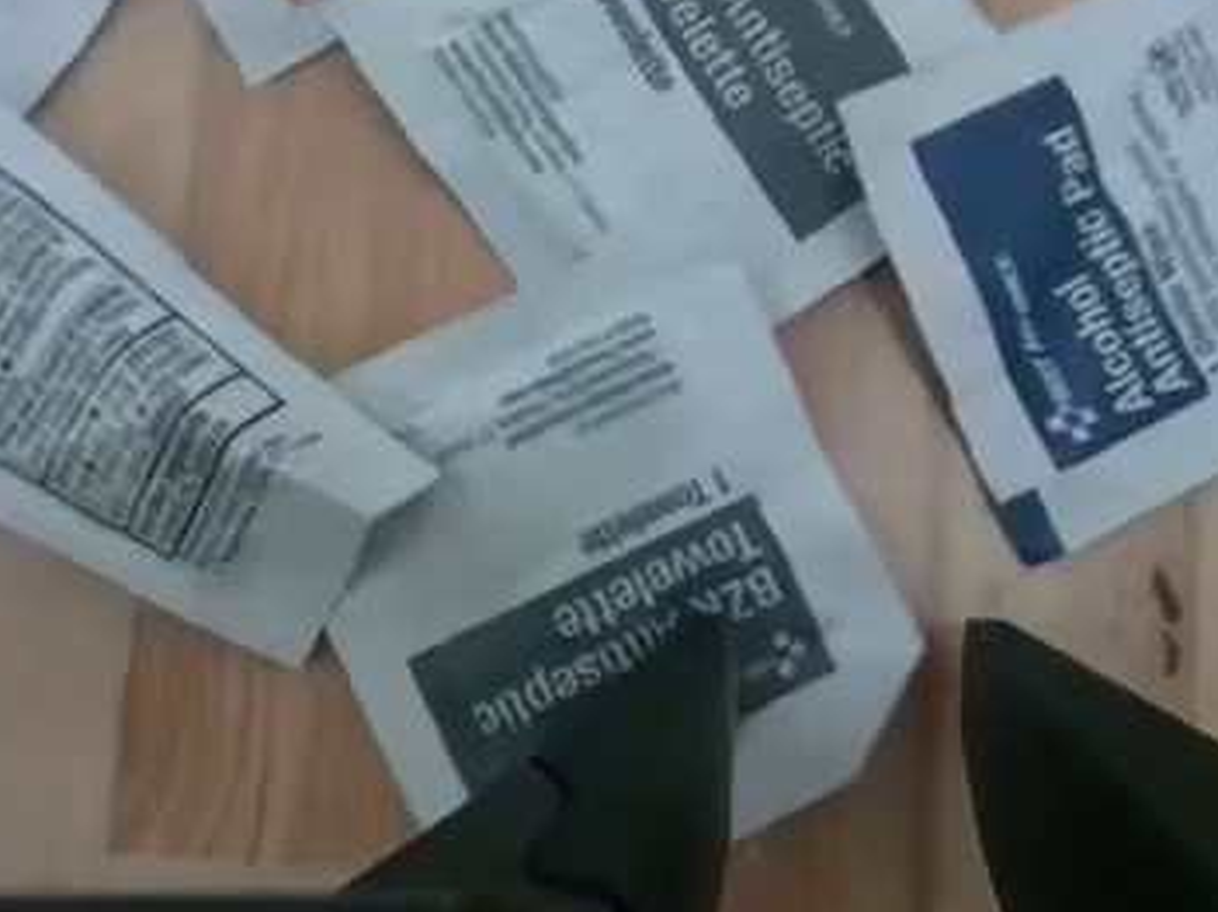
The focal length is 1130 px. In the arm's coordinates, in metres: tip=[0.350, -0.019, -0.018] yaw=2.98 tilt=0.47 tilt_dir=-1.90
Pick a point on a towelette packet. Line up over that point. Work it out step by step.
Towelette packet: pixel (612, 591)
Going straight down, the gripper lands at: (850, 660)
Offset right in the picture ≈ -0.023 m
Offset up in the picture ≈ 0.006 m
Picture right, in the arm's axes = (cos(yaw), sin(yaw)) = (cos(2.98), sin(2.98)) = (-0.987, 0.161)
Picture up, in the arm's axes = (-sin(yaw), cos(yaw)) = (-0.161, -0.987)
Move = offset right × picture right + offset up × picture up = -0.023 × (-0.987, 0.161) + 0.006 × (-0.161, -0.987) = (0.022, -0.010) m
Goal = tip + move = (0.350, -0.019) + (0.022, -0.010) = (0.372, -0.029) m
Length of the move = √(0.022² + (-0.010)²) = 0.024 m
Lined up to begin with (within 0.02 m)? 0.024 ≥ 0.02, so no
